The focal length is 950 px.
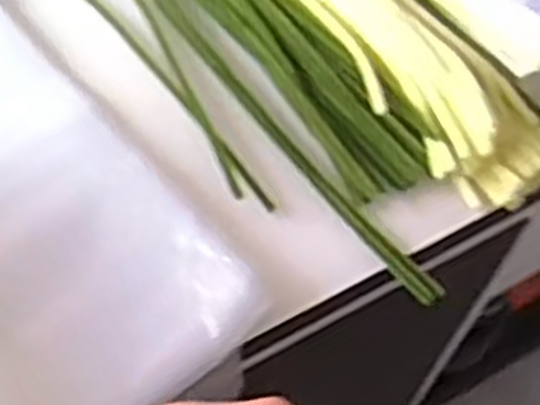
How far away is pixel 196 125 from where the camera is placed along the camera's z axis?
60.5cm

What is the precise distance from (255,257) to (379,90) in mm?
143

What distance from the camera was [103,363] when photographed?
1.663ft

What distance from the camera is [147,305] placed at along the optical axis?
1.722ft

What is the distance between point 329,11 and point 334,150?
10.6 cm

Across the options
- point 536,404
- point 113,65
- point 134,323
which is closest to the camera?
point 134,323

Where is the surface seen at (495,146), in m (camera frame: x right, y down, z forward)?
(0.132, -0.034, 0.596)

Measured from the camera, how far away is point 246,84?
0.635 meters

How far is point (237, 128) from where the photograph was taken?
0.621 metres

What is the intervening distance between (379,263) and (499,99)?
135mm

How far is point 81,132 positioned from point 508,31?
0.921 feet

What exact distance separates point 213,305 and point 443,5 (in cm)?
26.9

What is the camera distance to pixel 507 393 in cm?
116.6

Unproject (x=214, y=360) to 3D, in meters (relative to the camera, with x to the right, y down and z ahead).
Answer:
(-0.030, 0.085, 0.515)

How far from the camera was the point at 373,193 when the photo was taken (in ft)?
1.949

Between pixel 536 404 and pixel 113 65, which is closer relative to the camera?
pixel 113 65

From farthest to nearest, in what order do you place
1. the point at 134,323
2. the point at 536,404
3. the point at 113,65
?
the point at 536,404 → the point at 113,65 → the point at 134,323

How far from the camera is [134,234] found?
0.548m

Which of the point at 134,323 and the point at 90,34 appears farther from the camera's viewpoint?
the point at 90,34

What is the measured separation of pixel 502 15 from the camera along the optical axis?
2.097 feet

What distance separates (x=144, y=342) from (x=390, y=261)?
5.98 inches

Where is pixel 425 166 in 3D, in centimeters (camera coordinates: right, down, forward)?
(9.2, -2.2, 59.8)
